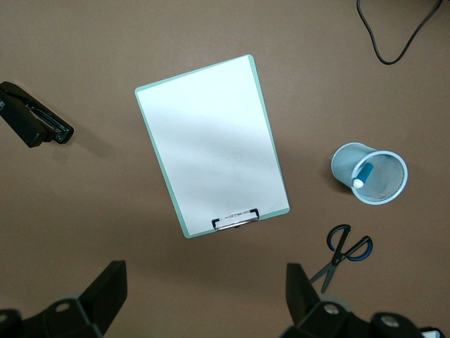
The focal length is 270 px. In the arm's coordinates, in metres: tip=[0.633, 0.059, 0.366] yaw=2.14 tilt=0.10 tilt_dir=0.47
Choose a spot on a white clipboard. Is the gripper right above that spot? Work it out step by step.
White clipboard: at (205, 114)
Going straight down, the gripper lands at: (220, 161)
Offset right in the image ≈ -0.027 m
Offset up in the image ≈ 0.088 m
Image right, in the arm's axes = (cos(yaw), sin(yaw)) = (cos(2.14), sin(2.14)) = (-0.539, 0.842)
Image up, in the arm's axes = (-sin(yaw), cos(yaw)) = (-0.842, -0.539)
Move = offset right × image right + offset up × image up = -0.027 × (-0.539, 0.842) + 0.088 × (-0.842, -0.539) = (-0.060, -0.070) m
Target = tip + move = (0.633, 0.059) + (-0.060, -0.070) = (0.573, -0.011) m
Length of the move = √((-0.060)² + (-0.070)²) = 0.092 m
Lined up (within 0.02 m)? 0.092 ≥ 0.02, so no
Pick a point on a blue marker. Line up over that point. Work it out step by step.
Blue marker: at (358, 182)
Going straight down, the gripper lands at: (220, 161)
Offset right in the image ≈ 0.215 m
Offset up in the image ≈ -0.015 m
Image right, in the arm's axes = (cos(yaw), sin(yaw)) = (cos(2.14), sin(2.14)) = (-0.539, 0.842)
Image up, in the arm's axes = (-sin(yaw), cos(yaw)) = (-0.842, -0.539)
Move = offset right × image right + offset up × image up = 0.215 × (-0.539, 0.842) + (-0.015) × (-0.842, -0.539) = (-0.103, 0.189) m
Target = tip + move = (0.633, 0.059) + (-0.103, 0.189) = (0.530, 0.248) m
Length of the move = √((-0.103)² + 0.189²) = 0.215 m
Lined up to begin with (within 0.02 m)? 0.215 ≥ 0.02, so no
